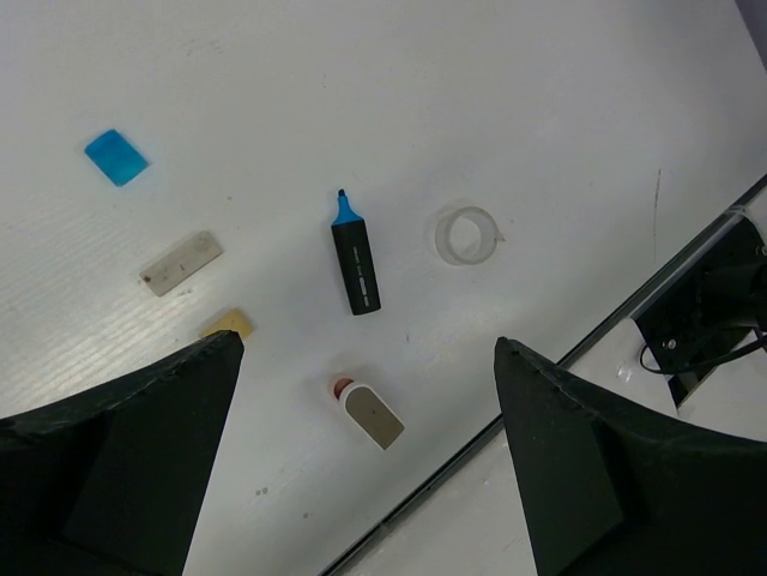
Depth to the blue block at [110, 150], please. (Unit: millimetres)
Roughly 324 mm
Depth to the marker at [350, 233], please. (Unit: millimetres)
Roughly 367 mm
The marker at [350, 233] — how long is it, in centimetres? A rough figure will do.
Roughly 10 cm
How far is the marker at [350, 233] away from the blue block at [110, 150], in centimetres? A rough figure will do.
Roughly 18 cm
